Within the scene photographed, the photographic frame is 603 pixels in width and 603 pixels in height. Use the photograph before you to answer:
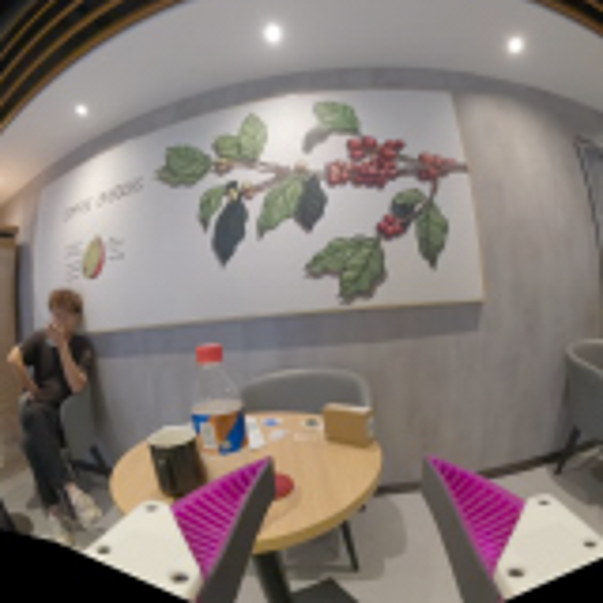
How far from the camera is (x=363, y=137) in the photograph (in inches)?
60.08

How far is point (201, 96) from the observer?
1.693 meters

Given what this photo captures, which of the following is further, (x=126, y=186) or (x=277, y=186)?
(x=126, y=186)

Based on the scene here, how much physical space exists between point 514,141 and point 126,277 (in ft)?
7.784

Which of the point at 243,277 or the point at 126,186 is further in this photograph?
the point at 126,186

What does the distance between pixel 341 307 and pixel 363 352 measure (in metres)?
0.250

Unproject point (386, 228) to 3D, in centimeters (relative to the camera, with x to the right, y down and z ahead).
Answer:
(39.5, -35.9, 151.9)

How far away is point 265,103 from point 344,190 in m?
0.719

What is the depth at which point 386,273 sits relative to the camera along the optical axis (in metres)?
1.522

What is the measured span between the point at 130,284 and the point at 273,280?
88.1cm

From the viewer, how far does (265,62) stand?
1484 millimetres

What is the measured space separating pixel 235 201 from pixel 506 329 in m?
1.553

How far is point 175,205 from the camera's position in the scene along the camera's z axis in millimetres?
1682

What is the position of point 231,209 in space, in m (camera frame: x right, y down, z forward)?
(-0.364, -0.475, 1.623)

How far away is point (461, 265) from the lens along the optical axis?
4.828 feet

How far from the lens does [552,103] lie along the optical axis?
1.380 meters

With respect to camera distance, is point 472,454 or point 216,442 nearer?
point 216,442

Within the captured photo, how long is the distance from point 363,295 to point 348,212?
1.337 feet

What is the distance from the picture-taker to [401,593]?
80.0cm

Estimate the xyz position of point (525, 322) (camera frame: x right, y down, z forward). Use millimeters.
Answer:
(1182, 83, 1460)

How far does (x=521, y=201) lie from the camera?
144.8 centimetres
